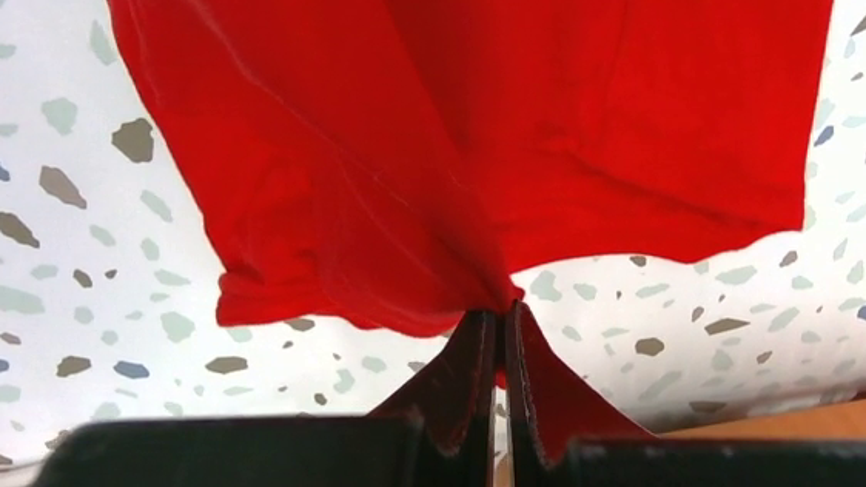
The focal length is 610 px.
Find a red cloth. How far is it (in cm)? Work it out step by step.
Location: (597, 39)
Edges: (142, 97), (814, 97)
Span in pixels = 814 - 142 = 672 px
Actual span ≈ 26.5 cm
Depth = focal length * actual span / span in pixels = 610 * 26.5 / 672 = 24.1 cm
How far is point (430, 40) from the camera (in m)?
0.22
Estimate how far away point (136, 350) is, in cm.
29.4
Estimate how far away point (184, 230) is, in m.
0.26
